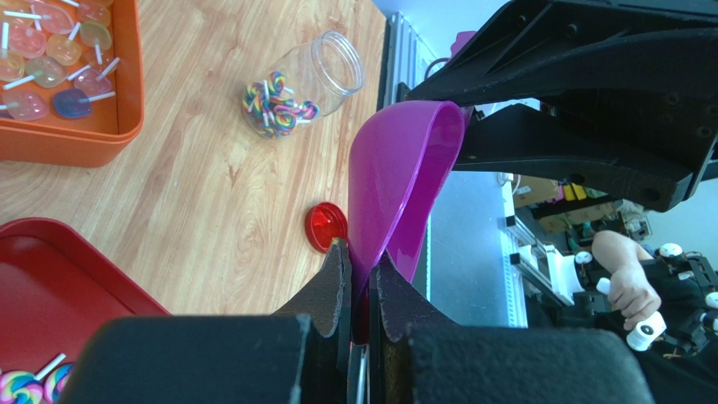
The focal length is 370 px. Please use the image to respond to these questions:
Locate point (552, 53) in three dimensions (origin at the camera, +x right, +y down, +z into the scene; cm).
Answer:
(8.5, -6.9, 16.3)

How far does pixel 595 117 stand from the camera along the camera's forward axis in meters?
0.18

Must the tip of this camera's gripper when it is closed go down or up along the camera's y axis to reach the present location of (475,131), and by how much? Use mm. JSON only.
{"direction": "up", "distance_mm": 61}

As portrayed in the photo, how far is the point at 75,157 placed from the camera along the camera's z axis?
10.06 inches

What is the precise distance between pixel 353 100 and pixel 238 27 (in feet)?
0.67

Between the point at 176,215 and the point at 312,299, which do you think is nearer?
the point at 312,299

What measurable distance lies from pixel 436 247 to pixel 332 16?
0.43 m

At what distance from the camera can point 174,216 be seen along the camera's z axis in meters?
0.32

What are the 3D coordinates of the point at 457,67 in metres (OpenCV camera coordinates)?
(0.048, -0.071, 0.187)

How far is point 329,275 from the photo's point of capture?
0.339 feet

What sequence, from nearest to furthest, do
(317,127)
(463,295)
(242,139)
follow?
(242,139) < (317,127) < (463,295)

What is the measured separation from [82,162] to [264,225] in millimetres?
168

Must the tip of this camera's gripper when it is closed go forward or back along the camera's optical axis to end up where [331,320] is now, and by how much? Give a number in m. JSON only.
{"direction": "back", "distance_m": 0.077}

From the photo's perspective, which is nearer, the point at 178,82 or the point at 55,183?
the point at 55,183

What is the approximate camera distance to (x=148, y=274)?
289mm

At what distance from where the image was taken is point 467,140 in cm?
20.6

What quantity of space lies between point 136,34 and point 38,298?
0.20m

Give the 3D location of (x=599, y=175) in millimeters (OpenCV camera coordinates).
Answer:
(116, -15, 178)

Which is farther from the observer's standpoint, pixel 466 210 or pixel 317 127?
pixel 466 210

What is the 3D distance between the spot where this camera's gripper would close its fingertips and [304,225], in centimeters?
29.0

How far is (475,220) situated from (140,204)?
0.69m

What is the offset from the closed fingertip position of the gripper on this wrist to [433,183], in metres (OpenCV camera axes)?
(0.035, -0.030, 0.028)

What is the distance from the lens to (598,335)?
3.3cm

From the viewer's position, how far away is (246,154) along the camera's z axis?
15.46 inches

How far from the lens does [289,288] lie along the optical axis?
1.280 feet

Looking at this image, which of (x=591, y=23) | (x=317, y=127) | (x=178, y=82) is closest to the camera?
(x=591, y=23)

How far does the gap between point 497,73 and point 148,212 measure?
0.929 feet
